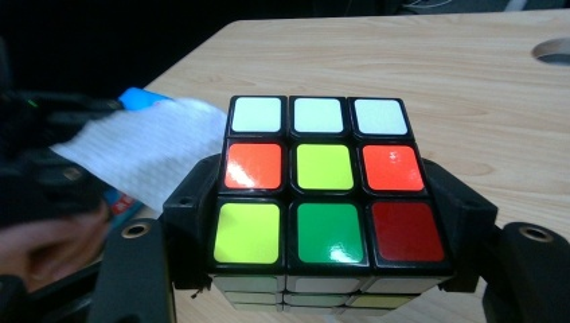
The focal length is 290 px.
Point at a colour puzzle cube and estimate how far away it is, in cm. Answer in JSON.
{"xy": [327, 245], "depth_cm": 6.9}
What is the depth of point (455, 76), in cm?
29.5
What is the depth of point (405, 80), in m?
0.315
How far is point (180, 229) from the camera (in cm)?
6.7
